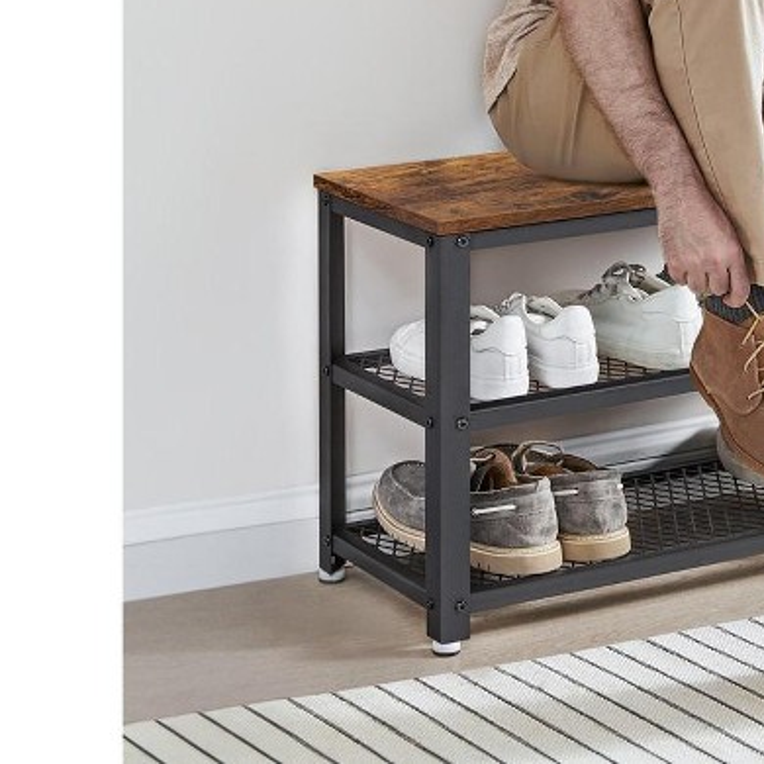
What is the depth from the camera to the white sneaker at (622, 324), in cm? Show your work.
Edge pixels: (560, 301), (698, 301)
Actual size across the line of sight ≈ 16.6 cm
Size in pixels = 698 - 560 = 138 px
Focal length ≈ 1830 px
Depth = focal length · actual size / size in pixels = 1830 · 16.6 / 138 = 220.1 cm
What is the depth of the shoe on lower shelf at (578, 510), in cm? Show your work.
Edge pixels: (544, 443), (612, 560)
Actual size across the line of sight ≈ 15.9 cm
Size in pixels = √((612 - 544)² + (560 - 443)²) = 135 px
Depth = focal length · actual size / size in pixels = 1830 · 15.9 / 135 = 215.5 cm
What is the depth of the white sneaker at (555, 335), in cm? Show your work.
Edge pixels: (500, 311), (589, 312)
Actual size across the line of sight ≈ 10.4 cm
Size in pixels = √((589 - 500)² + (312 - 311)²) = 89 px
Depth = focal length · actual size / size in pixels = 1830 · 10.4 / 89 = 213.8 cm
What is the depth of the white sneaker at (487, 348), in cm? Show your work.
Edge pixels: (388, 352), (527, 352)
Actual size across the line of sight ≈ 15.7 cm
Size in pixels = 527 - 388 = 139 px
Depth = focal length · actual size / size in pixels = 1830 · 15.7 / 139 = 206.7 cm
